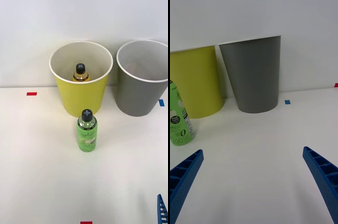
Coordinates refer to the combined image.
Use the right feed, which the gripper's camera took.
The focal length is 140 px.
Out of the gray bin at (255,75) and the green bottle at (178,119), which one is the farther away? Reply in plain English.
The farther one is the gray bin.
The gray bin at (255,75) less wide than 0.3 m? Answer yes or no.
Yes
Give an estimate of the distance between the gray bin at (255,75) and the green bottle at (178,119). In m, please. Reply in plain English.
It's about 0.238 m.
